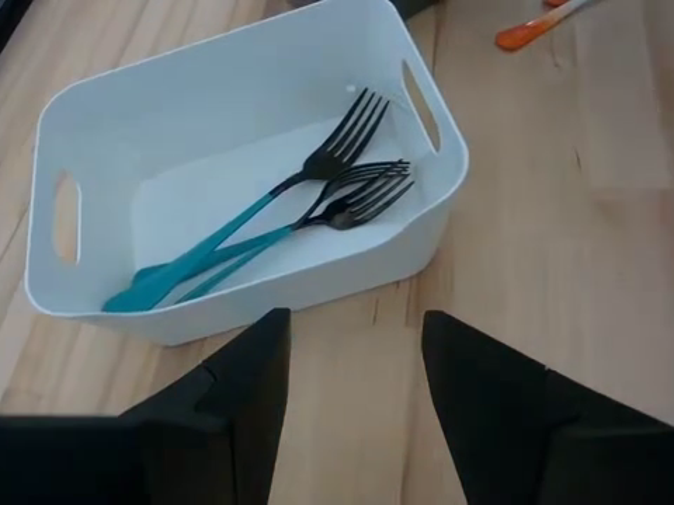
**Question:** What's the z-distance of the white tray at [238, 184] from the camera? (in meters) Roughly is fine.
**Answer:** I'd estimate 0.29 meters.

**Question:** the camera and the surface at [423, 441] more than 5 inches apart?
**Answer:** yes

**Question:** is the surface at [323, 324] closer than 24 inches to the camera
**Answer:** yes

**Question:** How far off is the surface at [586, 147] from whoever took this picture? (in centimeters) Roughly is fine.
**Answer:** 27 centimeters, roughly.

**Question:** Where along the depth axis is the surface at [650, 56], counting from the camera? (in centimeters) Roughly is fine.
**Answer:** Close to 29 centimeters.

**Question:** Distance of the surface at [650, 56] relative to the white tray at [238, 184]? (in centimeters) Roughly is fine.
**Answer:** Somewhere around 27 centimeters.

